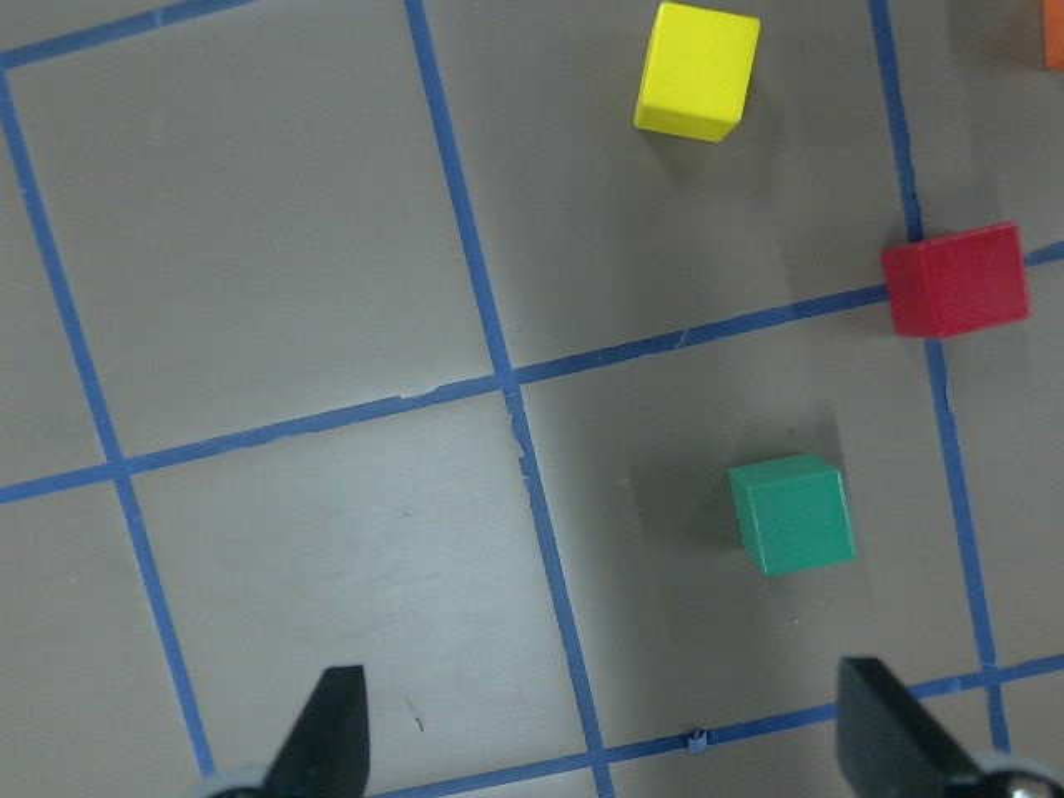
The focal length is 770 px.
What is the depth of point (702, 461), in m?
0.455
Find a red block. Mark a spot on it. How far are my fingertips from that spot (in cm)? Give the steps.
Where the fingertips would meet: pixel (596, 678), depth ≈ 16.0 cm
Red block: pixel (958, 283), depth ≈ 39.2 cm
Forward = object depth - fingertip depth = 39.2 - 16.0 = 23.2 cm
Right of the fingertips ≈ 20.2 cm
Down from the fingertips ≈ -11.7 cm
Total distance = √(forward² + right² + down²) = √(23.2² + 20.2² + (-11.7)²) = 32.9 cm
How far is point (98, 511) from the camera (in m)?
0.471
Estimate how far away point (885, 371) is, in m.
0.446
